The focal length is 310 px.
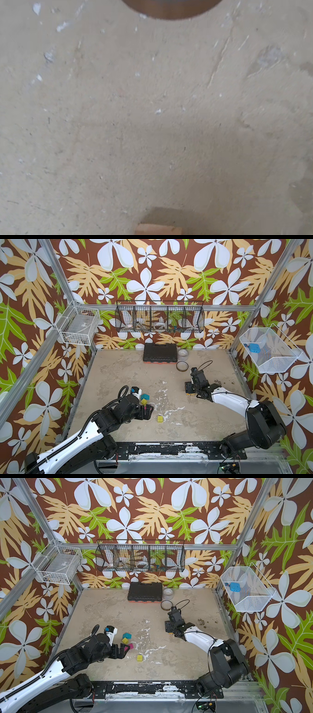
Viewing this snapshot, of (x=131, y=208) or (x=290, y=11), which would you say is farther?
(x=290, y=11)

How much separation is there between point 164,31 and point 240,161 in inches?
3.67

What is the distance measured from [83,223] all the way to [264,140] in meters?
0.115

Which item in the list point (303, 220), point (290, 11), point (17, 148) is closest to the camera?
point (303, 220)

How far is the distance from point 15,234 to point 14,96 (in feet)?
0.259

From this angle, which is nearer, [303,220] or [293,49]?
[303,220]

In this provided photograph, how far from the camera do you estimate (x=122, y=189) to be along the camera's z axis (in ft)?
0.585

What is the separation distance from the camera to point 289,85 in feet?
0.644

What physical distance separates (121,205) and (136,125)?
0.046 metres

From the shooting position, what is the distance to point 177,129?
19.0 cm

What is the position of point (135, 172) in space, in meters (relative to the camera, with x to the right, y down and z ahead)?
(-0.012, 0.031, 0.181)

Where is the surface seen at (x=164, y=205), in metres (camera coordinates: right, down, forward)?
(0.005, 0.048, 0.174)

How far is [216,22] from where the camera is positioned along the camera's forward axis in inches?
8.42

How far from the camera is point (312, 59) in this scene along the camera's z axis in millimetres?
202

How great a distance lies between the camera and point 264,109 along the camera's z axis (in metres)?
0.191

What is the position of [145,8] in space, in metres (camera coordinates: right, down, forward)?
(-0.006, -0.064, 0.213)

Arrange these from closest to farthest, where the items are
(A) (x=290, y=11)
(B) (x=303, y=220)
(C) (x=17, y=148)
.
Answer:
(B) (x=303, y=220) < (C) (x=17, y=148) < (A) (x=290, y=11)

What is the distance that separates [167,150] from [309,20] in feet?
0.410

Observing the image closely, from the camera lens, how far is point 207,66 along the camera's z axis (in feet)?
0.666

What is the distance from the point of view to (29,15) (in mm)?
221

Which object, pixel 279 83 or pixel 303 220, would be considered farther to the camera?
pixel 279 83

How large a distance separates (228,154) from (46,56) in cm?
12.9

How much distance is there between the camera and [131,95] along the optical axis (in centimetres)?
19.8
